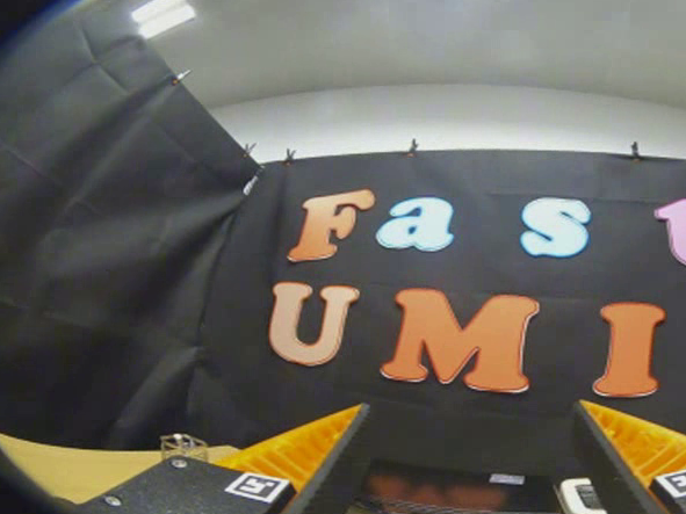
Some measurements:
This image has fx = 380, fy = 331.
Input: Could you tell me how far apart the spot at pixel (x=452, y=227) and the spot at pixel (x=222, y=59) really are (m)? Digits only.
Output: 2.44
Input: What is the depth value of the spot at pixel (x=366, y=31) (m)? Digits only.
Output: 1.99
Input: Which is farther from the spot the photo was taken from, the spot at pixel (x=452, y=227) or the spot at pixel (x=533, y=66)?
Output: spot at pixel (x=533, y=66)
Input: Which is the far one, the spot at pixel (x=327, y=222) or the spot at pixel (x=222, y=59)?
Output: spot at pixel (x=222, y=59)
Input: Compute the depth of the spot at pixel (x=547, y=65) in camera coordinates. Report lengths in m. Digits only.
Output: 1.85
Input: From where this photo was taken, how far away is the spot at pixel (x=608, y=34) (m)? Digits only.
Output: 1.43
Input: I'd like to know the distance between the spot at pixel (x=327, y=222) and the spot at pixel (x=608, y=34). Report lengths in m. Digits only.
Output: 2.01
